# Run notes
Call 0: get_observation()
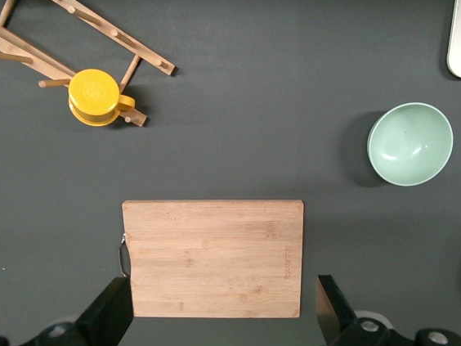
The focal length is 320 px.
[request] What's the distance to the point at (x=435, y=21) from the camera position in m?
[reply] 0.501 metres
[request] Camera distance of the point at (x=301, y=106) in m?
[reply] 0.543 metres
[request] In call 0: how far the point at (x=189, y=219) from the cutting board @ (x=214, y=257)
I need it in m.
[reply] 0.087 metres
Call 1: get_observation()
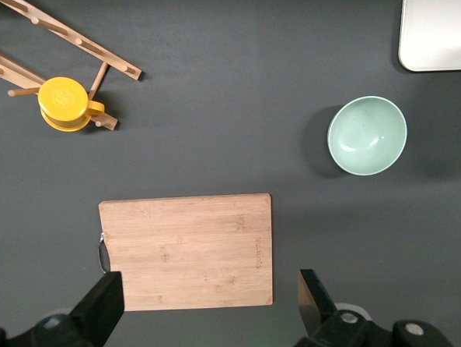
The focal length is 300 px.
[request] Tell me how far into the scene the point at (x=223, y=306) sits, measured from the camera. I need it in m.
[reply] 0.624 metres
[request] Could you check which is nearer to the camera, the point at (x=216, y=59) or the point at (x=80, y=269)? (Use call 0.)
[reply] The point at (x=216, y=59)
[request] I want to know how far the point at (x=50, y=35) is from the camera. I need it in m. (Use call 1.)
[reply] 0.522 metres
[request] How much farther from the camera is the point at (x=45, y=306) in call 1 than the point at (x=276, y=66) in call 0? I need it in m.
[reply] 0.106 metres
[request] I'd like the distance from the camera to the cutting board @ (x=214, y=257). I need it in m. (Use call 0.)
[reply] 0.595 metres
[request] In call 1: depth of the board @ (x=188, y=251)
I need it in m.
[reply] 0.595 metres
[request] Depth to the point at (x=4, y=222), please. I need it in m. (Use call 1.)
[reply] 0.596 metres
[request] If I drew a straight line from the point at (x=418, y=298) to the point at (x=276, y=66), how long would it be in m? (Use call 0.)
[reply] 0.524 metres
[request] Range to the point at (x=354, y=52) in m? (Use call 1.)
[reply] 0.530 metres
